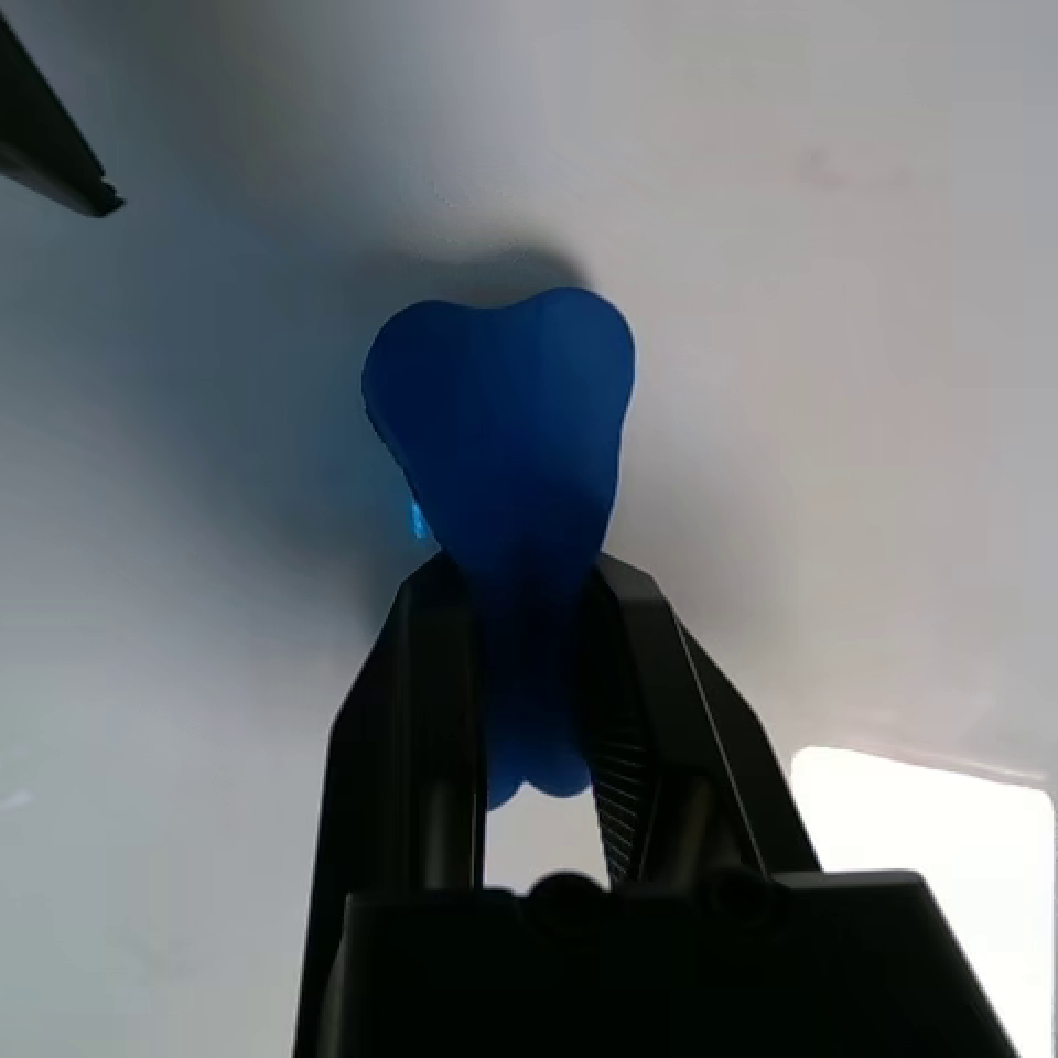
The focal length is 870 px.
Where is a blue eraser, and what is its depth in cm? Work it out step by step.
Pixel: (497, 472)
Opposite edges: (491, 310), (542, 790)
Size in the image = √((542 - 491)² + (790 - 310)²) = 483 px
Real size ≈ 7.3 cm
Distance = focal length × real size / size in the image = 870 × 7.3 / 483 = 13.1 cm
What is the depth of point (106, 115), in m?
0.134
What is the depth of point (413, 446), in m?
0.122
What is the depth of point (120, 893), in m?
0.171
